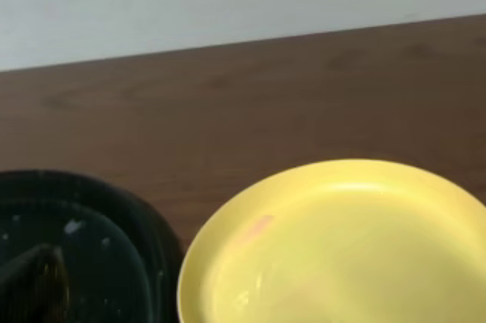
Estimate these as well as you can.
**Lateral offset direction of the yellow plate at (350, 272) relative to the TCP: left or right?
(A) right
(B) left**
A

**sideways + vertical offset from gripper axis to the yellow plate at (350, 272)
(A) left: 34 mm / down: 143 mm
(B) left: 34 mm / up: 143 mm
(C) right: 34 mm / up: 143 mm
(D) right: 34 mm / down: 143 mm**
D

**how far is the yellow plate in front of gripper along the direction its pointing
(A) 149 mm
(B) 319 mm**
A

